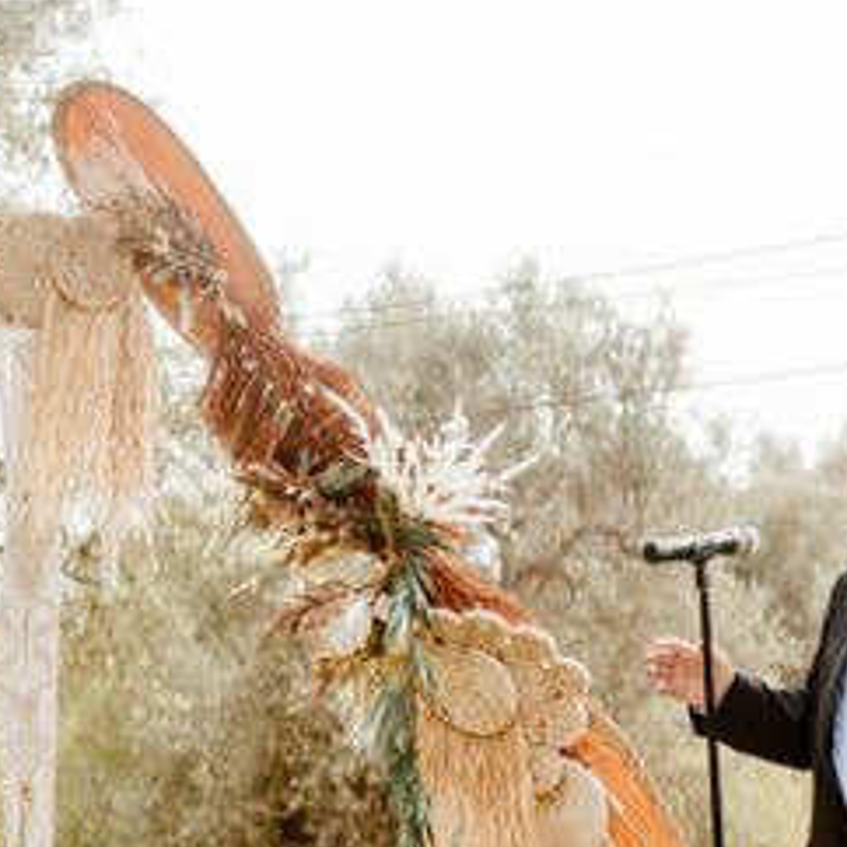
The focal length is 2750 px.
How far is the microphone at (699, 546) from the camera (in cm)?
480.5
